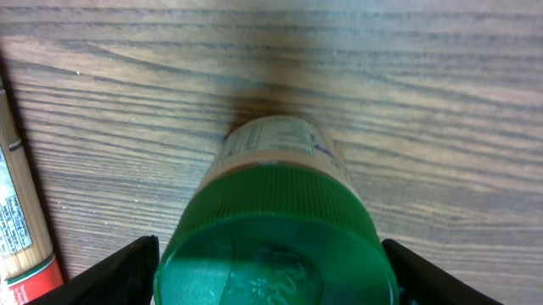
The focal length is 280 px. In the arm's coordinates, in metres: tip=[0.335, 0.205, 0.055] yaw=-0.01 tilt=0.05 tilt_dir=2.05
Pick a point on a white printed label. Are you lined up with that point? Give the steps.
White printed label: pixel (15, 241)
Spot straight below the gripper: (272, 173)
Gap right in the image ~ -0.141 m
Gap up in the image ~ -0.034 m
Image right, in the arm's axes = (cos(yaw), sin(yaw)) = (cos(-0.01), sin(-0.01)) = (1.000, -0.010)
Image up, in the arm's axes = (-sin(yaw), cos(yaw)) = (0.010, 1.000)
Move = gap right * image right + gap up * image up = -0.141 * (1.000, -0.010) + (-0.034) * (0.010, 1.000) = (-0.141, -0.033) m
New position = tip + move = (0.335, 0.205) + (-0.141, -0.033) = (0.194, 0.172) m
Length of the move = sqrt((-0.141)**2 + (-0.033)**2) = 0.145 m
Lined up (within 0.02 m)? 0.145 >= 0.02, so no
